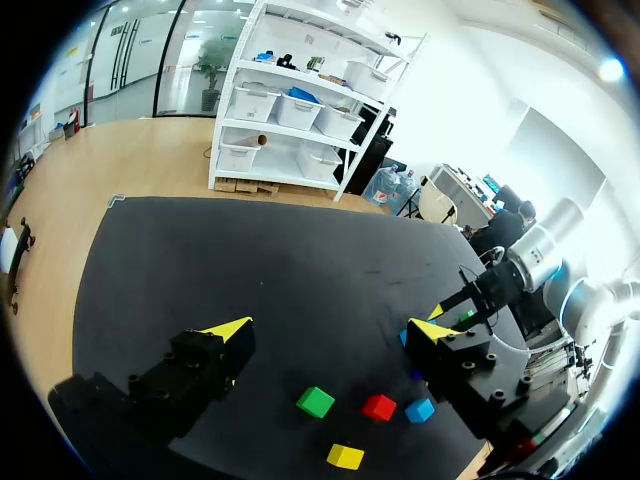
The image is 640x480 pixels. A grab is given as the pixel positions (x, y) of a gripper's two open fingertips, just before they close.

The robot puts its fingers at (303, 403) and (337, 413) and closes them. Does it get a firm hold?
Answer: No

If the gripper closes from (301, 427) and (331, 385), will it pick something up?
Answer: Yes

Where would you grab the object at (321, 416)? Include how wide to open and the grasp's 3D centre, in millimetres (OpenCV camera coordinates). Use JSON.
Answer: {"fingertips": [[293, 390], [328, 413]], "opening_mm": 55, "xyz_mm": [-23, 195, 205]}

